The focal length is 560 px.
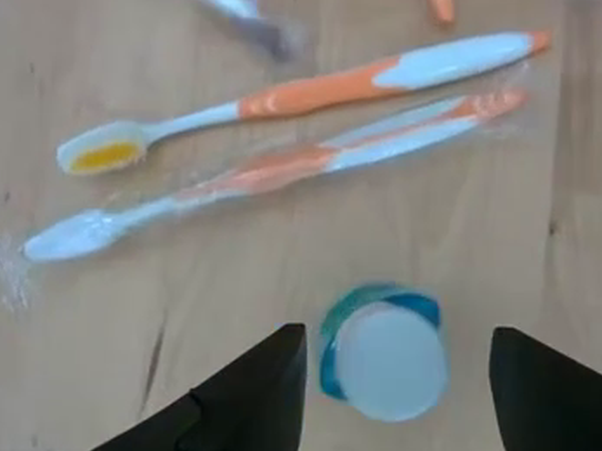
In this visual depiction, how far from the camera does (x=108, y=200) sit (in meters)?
0.208

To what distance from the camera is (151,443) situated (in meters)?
0.061

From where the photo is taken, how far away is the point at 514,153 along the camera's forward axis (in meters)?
0.204

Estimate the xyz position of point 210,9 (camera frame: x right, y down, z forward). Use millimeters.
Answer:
(-33, -80, 216)

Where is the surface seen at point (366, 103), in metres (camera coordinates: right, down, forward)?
(0.025, -0.045, 0.207)

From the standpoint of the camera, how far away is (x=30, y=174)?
213 mm

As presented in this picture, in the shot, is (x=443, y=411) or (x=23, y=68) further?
(x=23, y=68)

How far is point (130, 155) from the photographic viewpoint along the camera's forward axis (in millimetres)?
203

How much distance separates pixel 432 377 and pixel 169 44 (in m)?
0.162

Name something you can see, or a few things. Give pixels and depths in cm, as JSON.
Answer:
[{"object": "white cap", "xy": [382, 356], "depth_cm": 11.1}]

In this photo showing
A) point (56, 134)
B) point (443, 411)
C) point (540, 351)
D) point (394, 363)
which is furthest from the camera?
point (56, 134)

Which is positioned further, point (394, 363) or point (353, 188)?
point (353, 188)

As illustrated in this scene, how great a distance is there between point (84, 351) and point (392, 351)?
134 mm

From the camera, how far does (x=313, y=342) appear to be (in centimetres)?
19.9

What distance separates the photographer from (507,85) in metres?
0.206

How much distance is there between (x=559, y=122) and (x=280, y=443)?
0.174m

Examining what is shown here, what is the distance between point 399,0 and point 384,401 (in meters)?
0.159

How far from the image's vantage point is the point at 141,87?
215 mm
